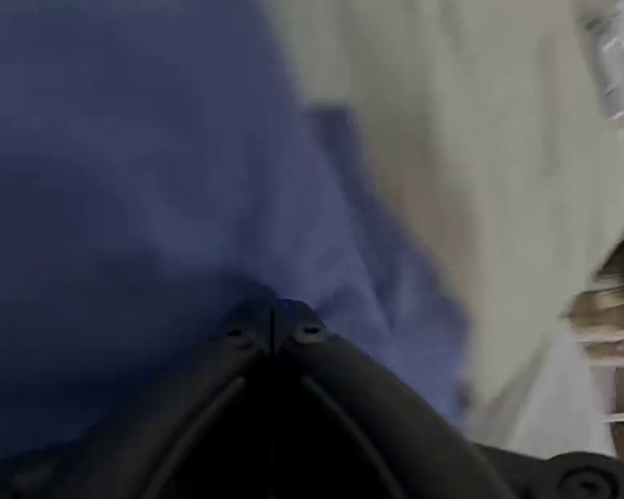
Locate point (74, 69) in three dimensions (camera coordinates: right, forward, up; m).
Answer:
(-0.069, 0.111, 0.049)

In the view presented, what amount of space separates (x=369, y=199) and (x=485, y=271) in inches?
4.44

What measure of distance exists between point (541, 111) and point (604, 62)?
41.5 cm

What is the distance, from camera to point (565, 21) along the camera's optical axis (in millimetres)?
533

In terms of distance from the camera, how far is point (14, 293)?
0.334 feet

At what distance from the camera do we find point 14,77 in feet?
0.33

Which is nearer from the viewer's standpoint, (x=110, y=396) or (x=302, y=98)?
(x=110, y=396)

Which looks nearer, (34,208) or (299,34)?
(34,208)

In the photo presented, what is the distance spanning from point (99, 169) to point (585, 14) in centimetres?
81.8

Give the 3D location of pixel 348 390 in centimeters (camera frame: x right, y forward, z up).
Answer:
(0.7, 8.2, -2.6)

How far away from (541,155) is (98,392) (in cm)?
35.8

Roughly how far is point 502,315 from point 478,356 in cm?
3.8

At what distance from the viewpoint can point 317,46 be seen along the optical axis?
18.1cm

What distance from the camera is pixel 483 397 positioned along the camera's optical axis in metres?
0.26

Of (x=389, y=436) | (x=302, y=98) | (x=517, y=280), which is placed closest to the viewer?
(x=389, y=436)

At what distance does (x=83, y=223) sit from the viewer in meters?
0.11

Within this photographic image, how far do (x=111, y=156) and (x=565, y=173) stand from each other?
1.328 ft

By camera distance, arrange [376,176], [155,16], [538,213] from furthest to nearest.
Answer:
[538,213] → [376,176] → [155,16]

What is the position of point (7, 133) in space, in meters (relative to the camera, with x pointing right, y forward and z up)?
(-0.080, 0.100, 0.026)

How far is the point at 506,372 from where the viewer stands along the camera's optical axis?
28.0cm

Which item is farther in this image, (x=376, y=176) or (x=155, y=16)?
(x=376, y=176)

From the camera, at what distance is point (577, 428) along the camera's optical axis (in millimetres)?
337

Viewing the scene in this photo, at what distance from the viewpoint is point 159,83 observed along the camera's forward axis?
12.8 centimetres
